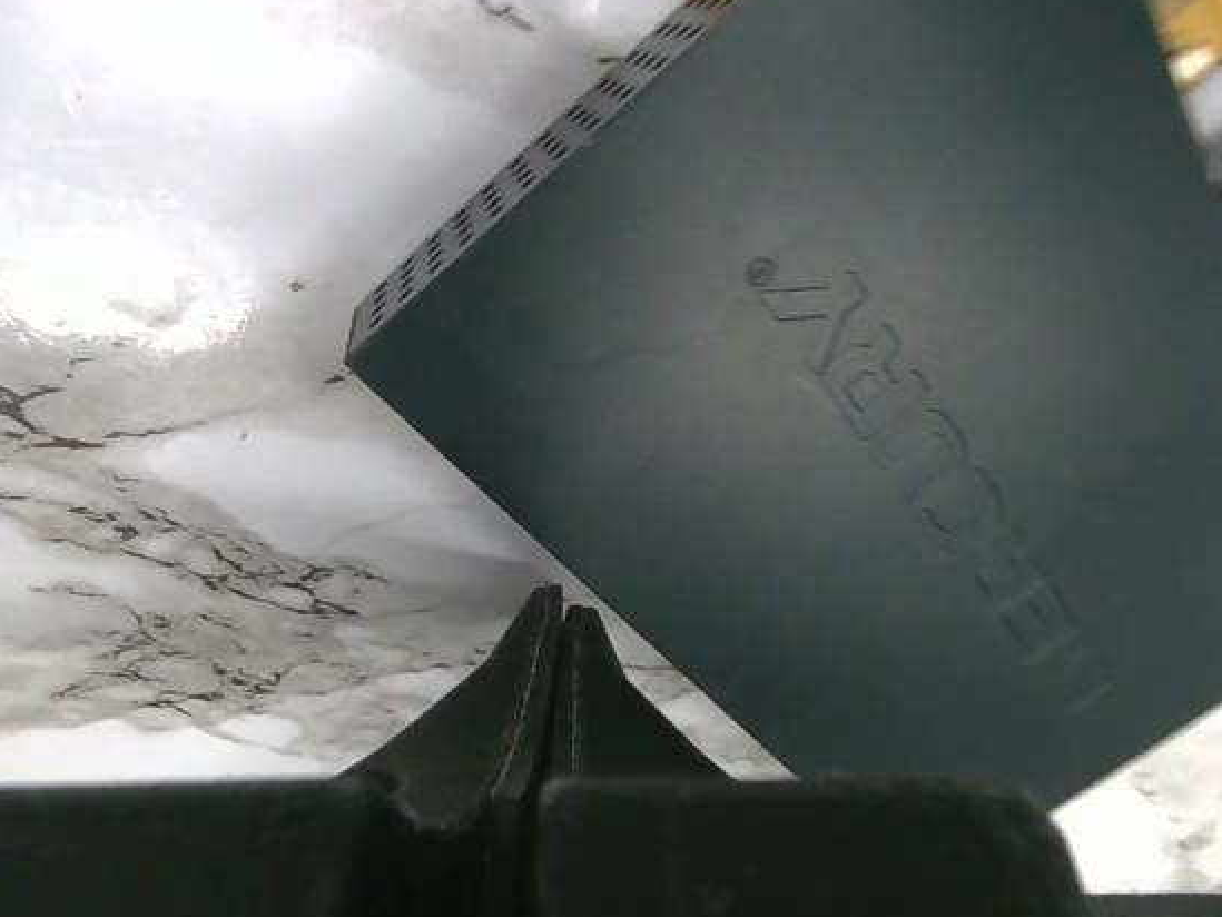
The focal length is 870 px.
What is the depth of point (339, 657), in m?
0.152
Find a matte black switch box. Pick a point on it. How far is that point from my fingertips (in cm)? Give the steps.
Where the fingertips would meet: at (569, 626), depth ≈ 14.9 cm
Matte black switch box: at (846, 339), depth ≈ 11.3 cm
Ahead = object depth - fingertip depth = 11.3 - 14.9 = -3.6 cm
Right of the fingertips ≈ 3.8 cm
Down from the fingertips ≈ -4.2 cm
Total distance = √(ahead² + right² + down²) = √((-3.6)² + 3.8² + (-4.2)²) = 6.7 cm
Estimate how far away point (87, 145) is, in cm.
11.1
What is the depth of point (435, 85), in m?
0.116
